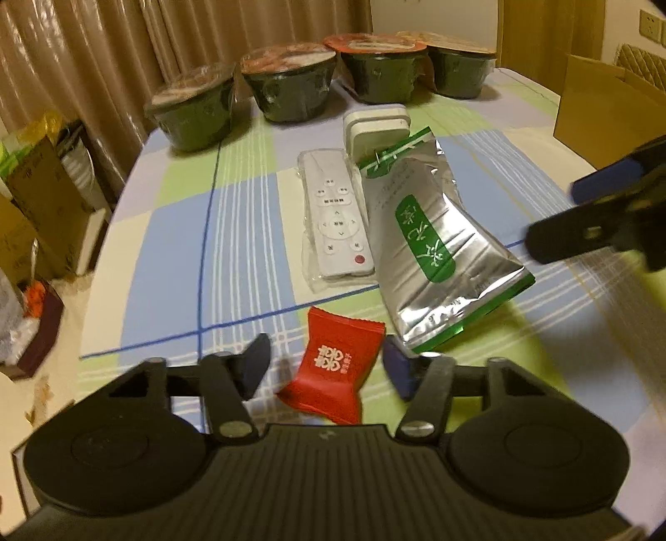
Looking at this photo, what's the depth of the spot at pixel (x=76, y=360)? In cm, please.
49.3 centimetres
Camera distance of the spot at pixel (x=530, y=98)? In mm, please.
415 millimetres
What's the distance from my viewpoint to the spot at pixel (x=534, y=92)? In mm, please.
436 millimetres
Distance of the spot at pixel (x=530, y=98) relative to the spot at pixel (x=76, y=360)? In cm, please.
105.3 centimetres
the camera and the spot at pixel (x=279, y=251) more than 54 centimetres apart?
No
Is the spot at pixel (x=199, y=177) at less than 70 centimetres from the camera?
Yes
